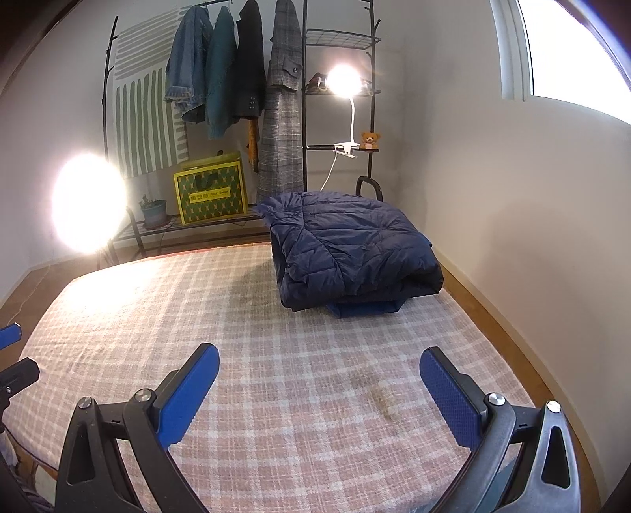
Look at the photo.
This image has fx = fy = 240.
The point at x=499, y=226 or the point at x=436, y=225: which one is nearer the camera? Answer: The point at x=499, y=226 sits closer.
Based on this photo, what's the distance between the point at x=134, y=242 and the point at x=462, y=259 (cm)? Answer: roughly 205.6 cm
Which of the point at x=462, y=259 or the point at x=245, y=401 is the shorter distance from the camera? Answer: Closer: the point at x=245, y=401
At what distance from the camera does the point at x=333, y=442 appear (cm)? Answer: Approximately 22.1 cm.
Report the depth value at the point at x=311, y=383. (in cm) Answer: About 29.3 cm.
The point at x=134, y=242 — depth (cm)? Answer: Around 133.6 cm.
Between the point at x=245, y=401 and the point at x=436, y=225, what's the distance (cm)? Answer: It's about 137.1 cm.
